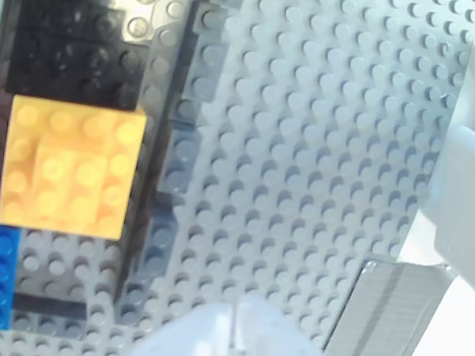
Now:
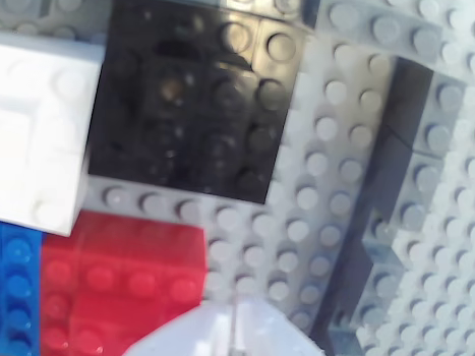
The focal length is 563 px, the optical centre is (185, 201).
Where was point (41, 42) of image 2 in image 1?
out of view
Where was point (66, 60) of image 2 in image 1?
out of view
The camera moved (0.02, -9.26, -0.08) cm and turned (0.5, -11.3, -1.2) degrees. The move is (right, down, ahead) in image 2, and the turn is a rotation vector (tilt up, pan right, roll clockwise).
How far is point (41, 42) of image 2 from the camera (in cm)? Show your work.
In image 1: out of view, so can't triangulate
Depth by eye ≈ 9.7 cm
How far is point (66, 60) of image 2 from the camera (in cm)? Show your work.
In image 1: out of view, so can't triangulate
Depth by eye ≈ 8.6 cm
